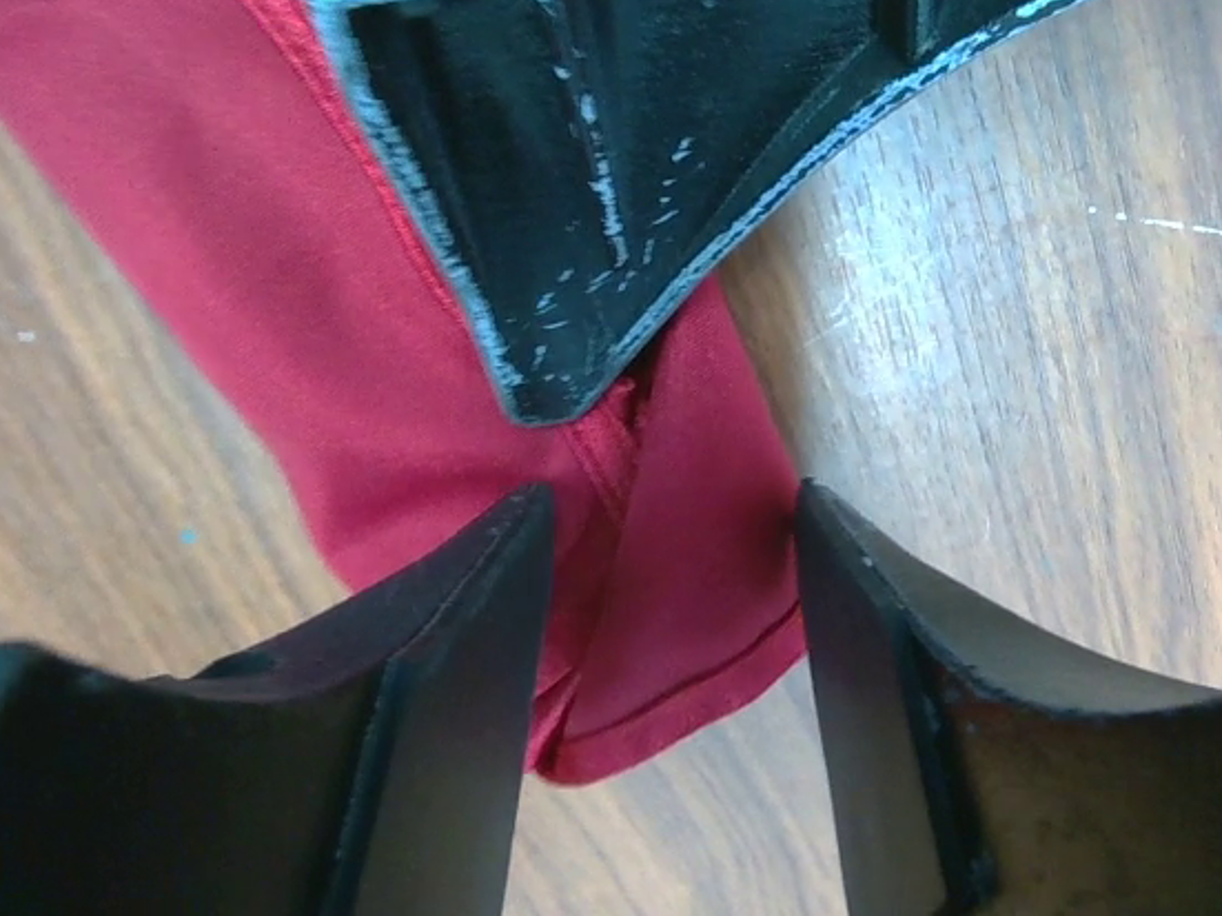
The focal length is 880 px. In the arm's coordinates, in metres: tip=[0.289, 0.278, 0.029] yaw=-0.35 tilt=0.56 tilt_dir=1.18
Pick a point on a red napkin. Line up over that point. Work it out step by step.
Red napkin: pixel (131, 27)
Spot straight below the gripper: (670, 502)
Offset right in the image ≈ -0.080 m
Offset up in the image ≈ 0.076 m
Image right, in the arm's axes = (cos(yaw), sin(yaw)) = (cos(-0.35), sin(-0.35)) = (0.939, -0.343)
Image up, in the arm's axes = (-sin(yaw), cos(yaw)) = (0.343, 0.939)
Move = offset right · image right + offset up · image up = -0.080 · (0.939, -0.343) + 0.076 · (0.343, 0.939) = (-0.049, 0.099) m
New position = tip + move = (0.289, 0.278) + (-0.049, 0.099) = (0.240, 0.377) m
Distance to move = √((-0.049)² + 0.099²) = 0.110 m
Already lined up (within 0.02 m)? 0.110 ≥ 0.02, so no
